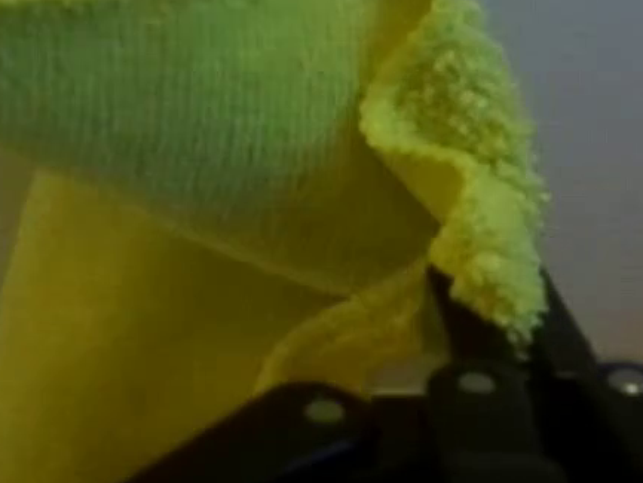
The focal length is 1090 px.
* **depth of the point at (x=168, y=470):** 110 millimetres
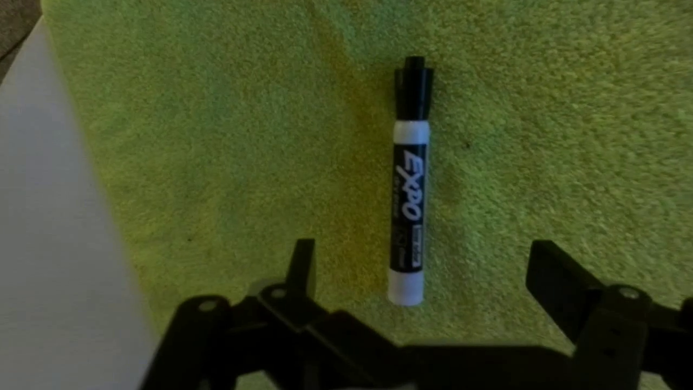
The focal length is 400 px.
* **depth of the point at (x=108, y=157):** 258 millimetres
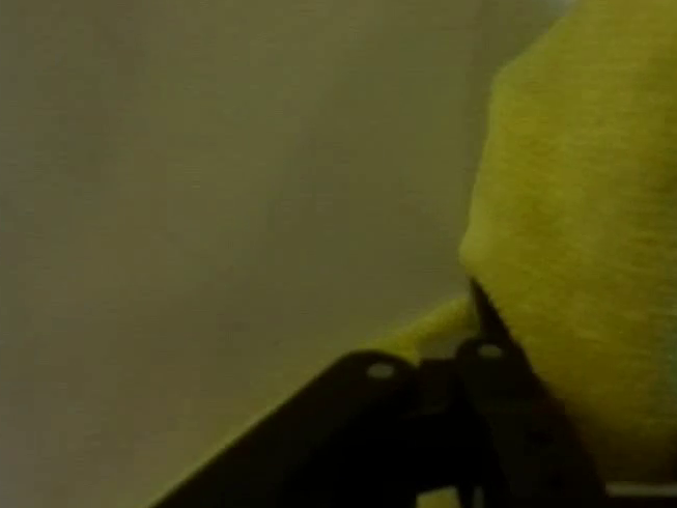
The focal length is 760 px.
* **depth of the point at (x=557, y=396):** 126 millimetres
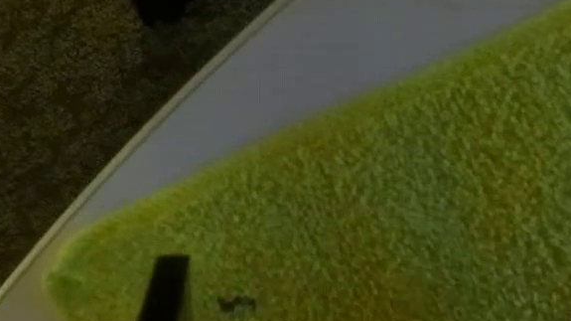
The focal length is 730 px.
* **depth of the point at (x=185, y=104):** 190 millimetres
